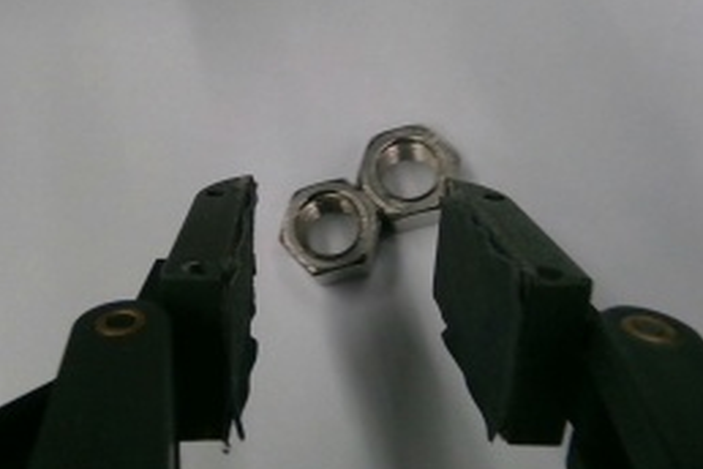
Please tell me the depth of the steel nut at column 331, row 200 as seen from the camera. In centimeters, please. 14.0 centimeters
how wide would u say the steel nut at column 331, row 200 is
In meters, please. 0.022 meters
